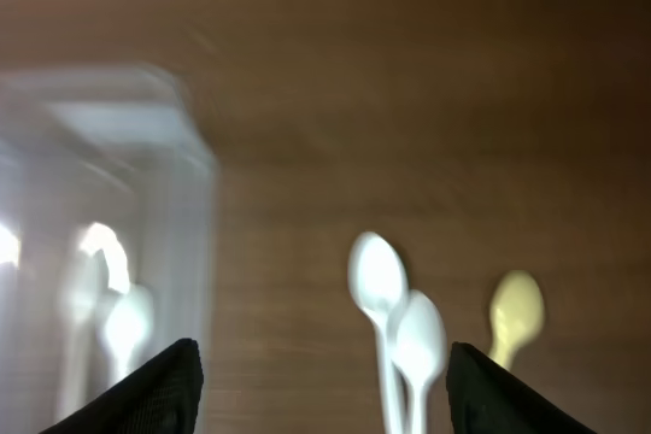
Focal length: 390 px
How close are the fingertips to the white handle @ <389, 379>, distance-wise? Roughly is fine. 208 mm.
